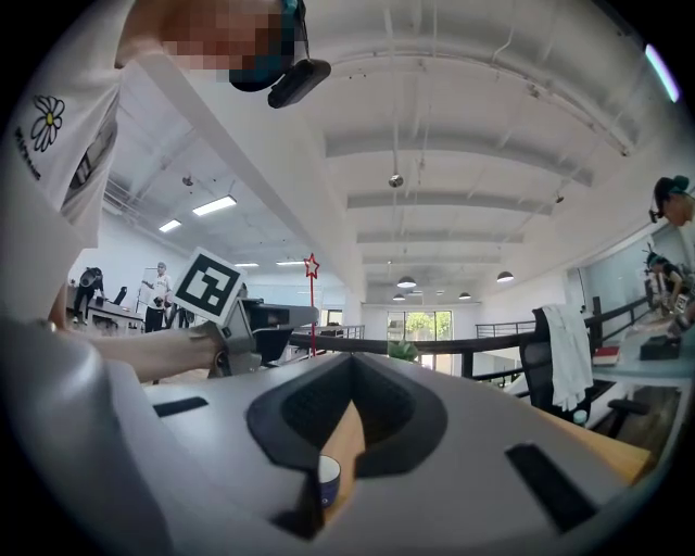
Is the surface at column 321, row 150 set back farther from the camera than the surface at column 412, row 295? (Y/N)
N
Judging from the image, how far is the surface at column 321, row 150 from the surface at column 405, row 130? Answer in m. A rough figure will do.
1.3 meters
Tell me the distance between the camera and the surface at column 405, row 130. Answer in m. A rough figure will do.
1.9 meters
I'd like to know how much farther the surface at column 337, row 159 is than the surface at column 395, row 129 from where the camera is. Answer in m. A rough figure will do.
1.0 meters
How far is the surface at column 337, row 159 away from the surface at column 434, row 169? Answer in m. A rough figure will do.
1.8 meters
